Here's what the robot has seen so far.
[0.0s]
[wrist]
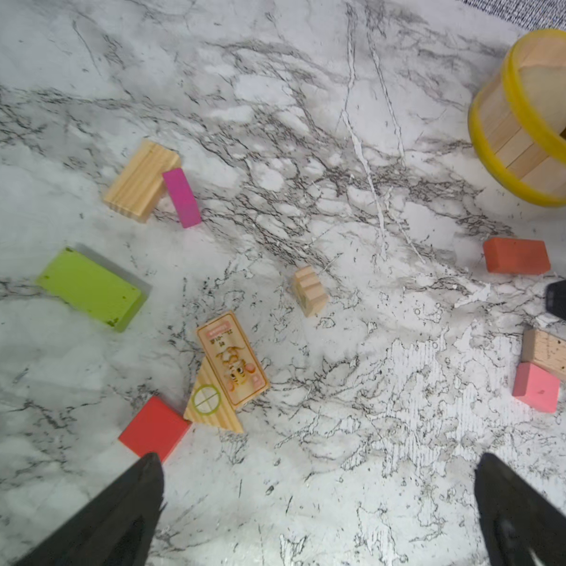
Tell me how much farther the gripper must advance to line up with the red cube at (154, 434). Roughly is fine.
80 millimetres along the approach axis.

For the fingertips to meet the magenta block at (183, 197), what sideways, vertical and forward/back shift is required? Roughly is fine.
Head 96 millimetres to the left, 41 millimetres up and 176 millimetres forward.

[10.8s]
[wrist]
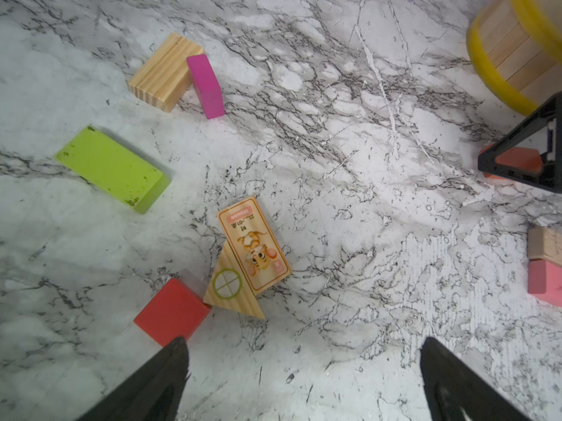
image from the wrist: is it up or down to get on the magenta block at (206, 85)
Up.

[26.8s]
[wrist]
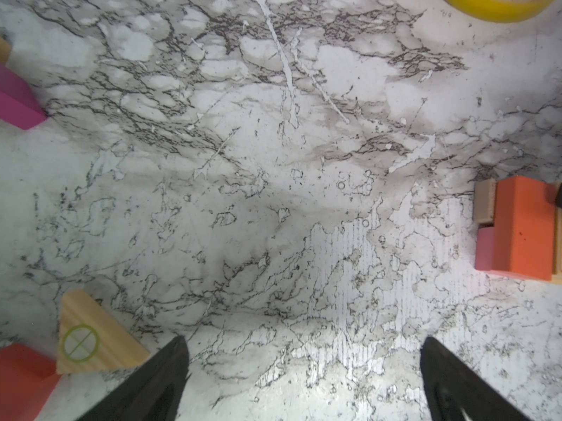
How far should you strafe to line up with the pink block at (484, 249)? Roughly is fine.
Close to 133 millimetres to the right.

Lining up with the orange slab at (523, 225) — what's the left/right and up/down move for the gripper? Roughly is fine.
Move 144 millimetres to the right and 15 millimetres up.

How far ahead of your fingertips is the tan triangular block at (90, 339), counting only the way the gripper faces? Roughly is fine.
Still 26 millimetres.

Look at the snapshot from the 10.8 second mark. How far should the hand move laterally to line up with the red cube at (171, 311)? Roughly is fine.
About 78 millimetres to the left, I think.

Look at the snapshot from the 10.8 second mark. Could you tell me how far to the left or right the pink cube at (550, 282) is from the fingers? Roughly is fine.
Approximately 218 millimetres to the right.

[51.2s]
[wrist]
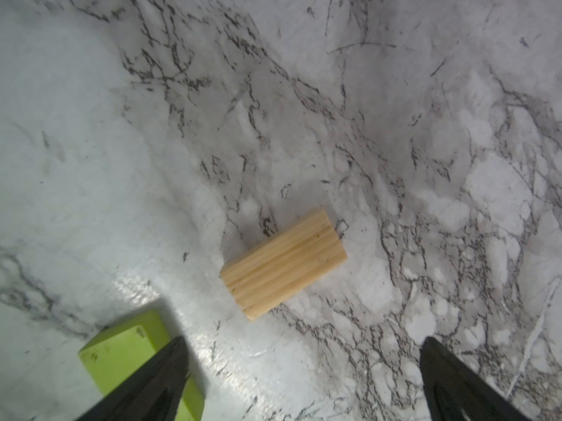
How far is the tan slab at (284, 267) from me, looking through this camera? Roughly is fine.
The depth is 120 millimetres.

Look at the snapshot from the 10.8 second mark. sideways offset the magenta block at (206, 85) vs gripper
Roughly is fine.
Should be 68 millimetres to the left.

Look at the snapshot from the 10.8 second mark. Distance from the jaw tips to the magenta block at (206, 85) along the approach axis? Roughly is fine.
The magenta block at (206, 85): 132 millimetres.

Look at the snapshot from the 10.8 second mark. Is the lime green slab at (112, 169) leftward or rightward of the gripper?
Going by the photo, left.

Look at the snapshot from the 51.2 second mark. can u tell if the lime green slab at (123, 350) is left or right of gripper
Left, as far as I can tell.

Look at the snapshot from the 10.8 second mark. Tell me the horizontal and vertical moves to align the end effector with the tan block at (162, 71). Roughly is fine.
Move 107 millimetres to the left and 100 millimetres up.

